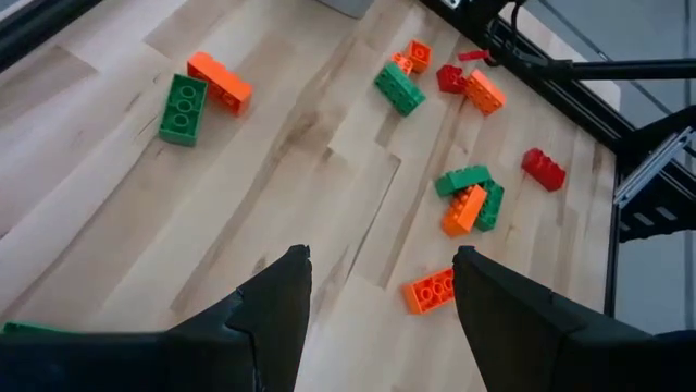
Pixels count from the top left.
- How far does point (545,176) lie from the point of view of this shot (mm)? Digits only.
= 515
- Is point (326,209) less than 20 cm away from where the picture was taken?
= no
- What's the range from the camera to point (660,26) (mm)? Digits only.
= 2871
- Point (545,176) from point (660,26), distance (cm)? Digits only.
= 354.7
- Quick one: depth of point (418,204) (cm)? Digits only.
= 42.9
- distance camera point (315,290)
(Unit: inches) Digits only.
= 13.7
